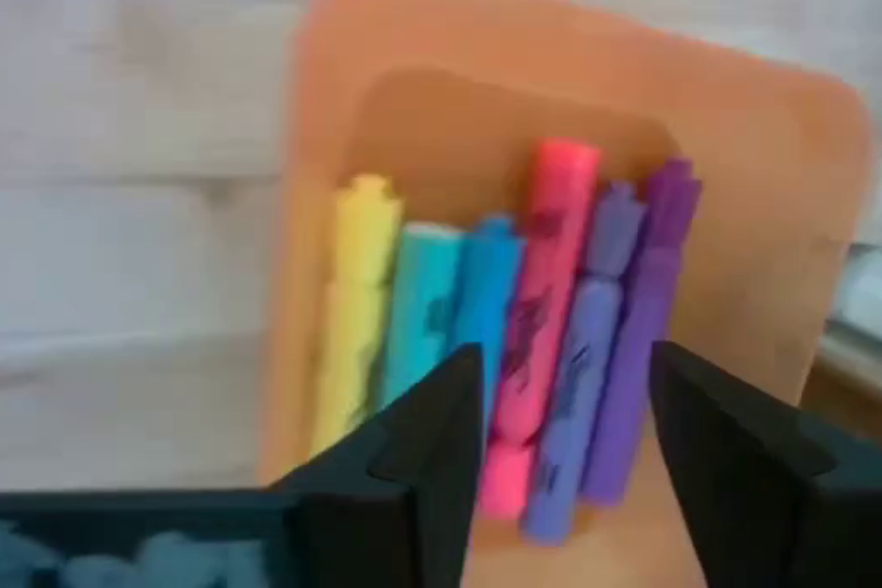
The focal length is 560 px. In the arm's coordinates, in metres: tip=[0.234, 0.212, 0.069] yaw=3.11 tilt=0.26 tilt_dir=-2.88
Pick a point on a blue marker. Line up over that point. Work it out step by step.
Blue marker: pixel (488, 269)
Going straight down, the gripper lands at: (512, 284)
Error right in the image ≈ -0.007 m
Error up in the image ≈ 0.006 m
Image right, in the arm's axes = (cos(yaw), sin(yaw)) = (cos(3.11), sin(3.11)) = (-1.000, 0.032)
Image up, in the arm's axes = (-sin(yaw), cos(yaw)) = (-0.032, -1.000)
Move = error right × image right + error up × image up = -0.007 × (-1.000, 0.032) + 0.006 × (-0.032, -1.000) = (0.007, -0.006) m
New position = tip + move = (0.234, 0.212) + (0.007, -0.006) = (0.241, 0.206) m
Length of the move = √(0.007² + (-0.006)²) = 0.009 m
Lined up already (within 0.02 m)? 0.009 < 0.02, so yes
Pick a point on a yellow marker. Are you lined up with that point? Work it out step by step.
Yellow marker: pixel (366, 204)
Going straight down, the gripper lands at: (512, 284)
Error right in the image ≈ -0.040 m
Error up in the image ≈ 0.025 m
Image right, in the arm's axes = (cos(yaw), sin(yaw)) = (cos(3.11), sin(3.11)) = (-1.000, 0.032)
Image up, in the arm's axes = (-sin(yaw), cos(yaw)) = (-0.032, -1.000)
Move = error right × image right + error up × image up = -0.040 × (-1.000, 0.032) + 0.025 × (-0.032, -1.000) = (0.039, -0.026) m
New position = tip + move = (0.234, 0.212) + (0.039, -0.026) = (0.273, 0.186) m
Length of the move = √(0.039² + (-0.026)²) = 0.047 m
Lined up (within 0.02 m)? 0.047 ≥ 0.02, so no
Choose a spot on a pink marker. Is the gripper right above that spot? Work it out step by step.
Pink marker: pixel (568, 159)
Going straight down, the gripper lands at: (512, 284)
Error right in the image ≈ 0.017 m
Error up in the image ≈ 0.036 m
Image right, in the arm's axes = (cos(yaw), sin(yaw)) = (cos(3.11), sin(3.11)) = (-1.000, 0.032)
Image up, in the arm's axes = (-sin(yaw), cos(yaw)) = (-0.032, -1.000)
Move = error right × image right + error up × image up = 0.017 × (-1.000, 0.032) + 0.036 × (-0.032, -1.000) = (-0.018, -0.035) m
New position = tip + move = (0.234, 0.212) + (-0.018, -0.035) = (0.216, 0.177) m
Length of the move = √((-0.018)² + (-0.035)²) = 0.039 m
Lined up (within 0.02 m)? 0.039 ≥ 0.02, so no
